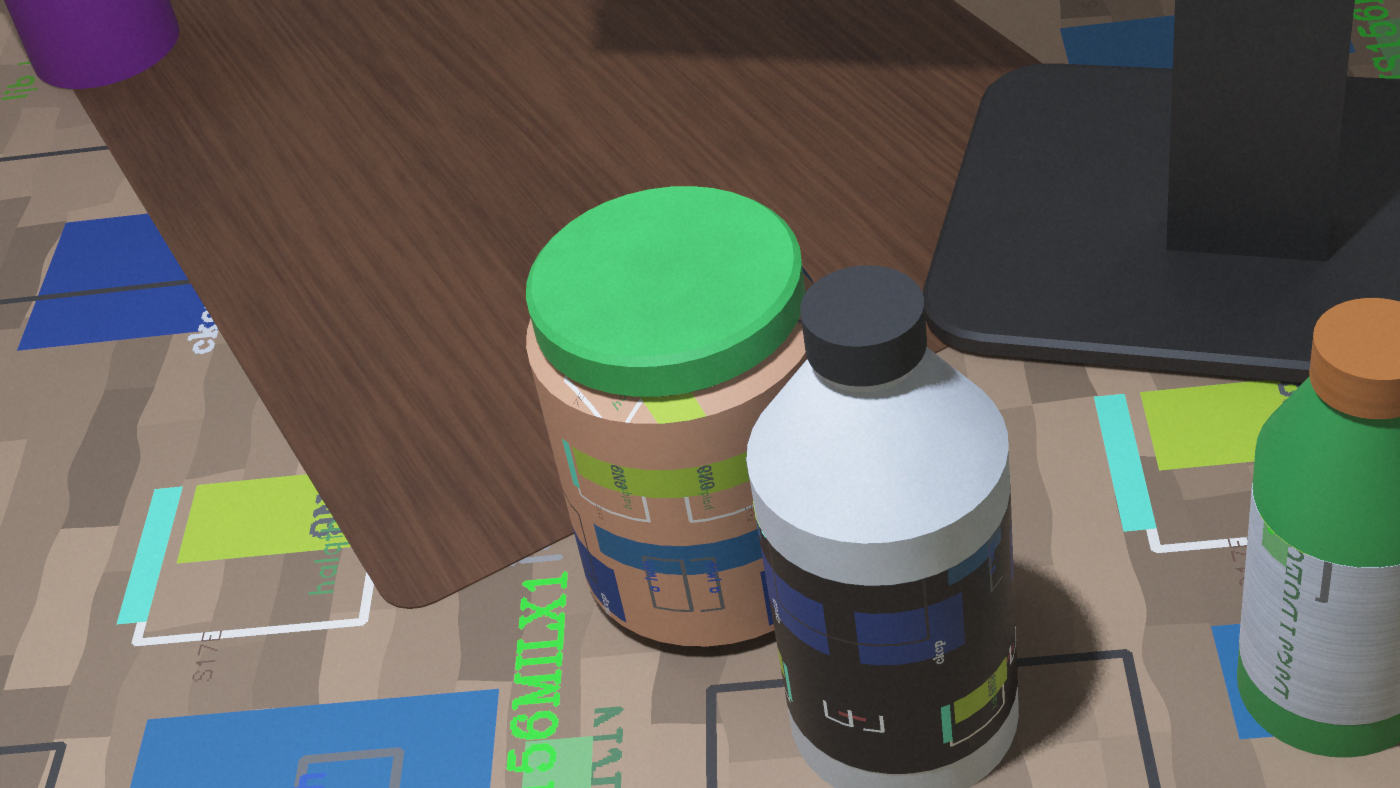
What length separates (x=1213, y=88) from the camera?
25.49 inches

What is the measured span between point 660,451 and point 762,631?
8.5 cm

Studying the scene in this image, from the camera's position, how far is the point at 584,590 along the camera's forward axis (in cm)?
63.1

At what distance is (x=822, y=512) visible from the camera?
483mm

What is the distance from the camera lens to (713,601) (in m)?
0.58

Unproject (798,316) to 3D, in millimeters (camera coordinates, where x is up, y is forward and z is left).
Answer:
(22, 547, -28)

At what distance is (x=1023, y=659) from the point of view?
587mm

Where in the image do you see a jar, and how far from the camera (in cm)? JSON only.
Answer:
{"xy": [666, 399], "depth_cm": 53.4}

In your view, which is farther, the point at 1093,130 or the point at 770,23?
the point at 770,23

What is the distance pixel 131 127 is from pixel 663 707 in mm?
425

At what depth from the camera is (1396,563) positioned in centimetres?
49.2

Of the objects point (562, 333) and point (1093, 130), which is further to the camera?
point (1093, 130)

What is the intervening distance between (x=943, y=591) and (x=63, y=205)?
0.49 metres

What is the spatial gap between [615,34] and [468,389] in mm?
231

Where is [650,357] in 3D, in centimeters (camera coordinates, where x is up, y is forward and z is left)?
(1.0, 52.5, 1.3)

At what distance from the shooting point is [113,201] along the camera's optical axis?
83.0 centimetres

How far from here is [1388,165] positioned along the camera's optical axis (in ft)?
2.35
